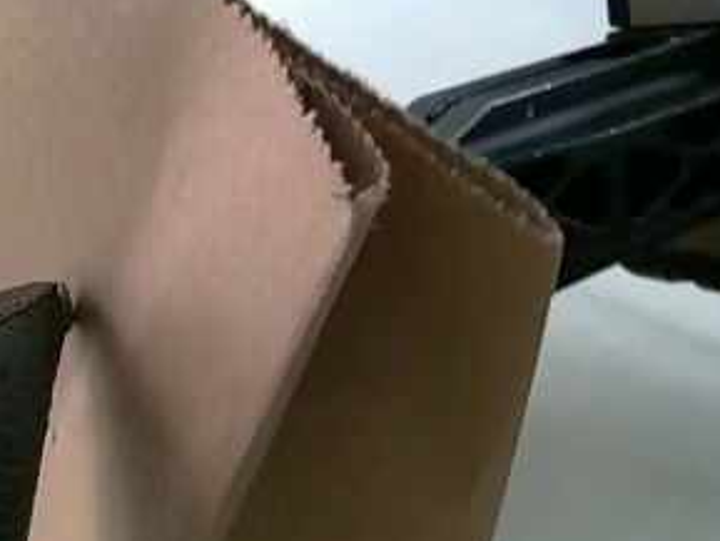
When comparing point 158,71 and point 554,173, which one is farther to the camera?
point 554,173

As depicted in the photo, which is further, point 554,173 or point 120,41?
point 554,173

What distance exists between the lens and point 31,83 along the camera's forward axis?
9.5cm

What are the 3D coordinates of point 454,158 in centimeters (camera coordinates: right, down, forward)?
(0.8, -1.0, 8.9)

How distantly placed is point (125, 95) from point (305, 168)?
2.3cm

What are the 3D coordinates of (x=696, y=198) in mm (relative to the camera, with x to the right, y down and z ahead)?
(49, -11, 146)

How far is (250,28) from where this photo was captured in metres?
0.081

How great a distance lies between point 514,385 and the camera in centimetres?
10.3

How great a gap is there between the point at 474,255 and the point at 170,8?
0.036m

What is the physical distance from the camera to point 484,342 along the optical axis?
0.100m

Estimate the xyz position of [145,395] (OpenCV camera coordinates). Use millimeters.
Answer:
(-20, 12, 92)

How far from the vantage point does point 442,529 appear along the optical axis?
0.123m

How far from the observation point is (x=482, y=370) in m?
0.103

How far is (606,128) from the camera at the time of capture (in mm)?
130

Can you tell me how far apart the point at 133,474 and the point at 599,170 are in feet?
0.241

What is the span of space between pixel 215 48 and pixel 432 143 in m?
0.021

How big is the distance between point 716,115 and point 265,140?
86 mm

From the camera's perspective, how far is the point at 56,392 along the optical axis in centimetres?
10.1

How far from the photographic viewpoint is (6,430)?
0.264ft
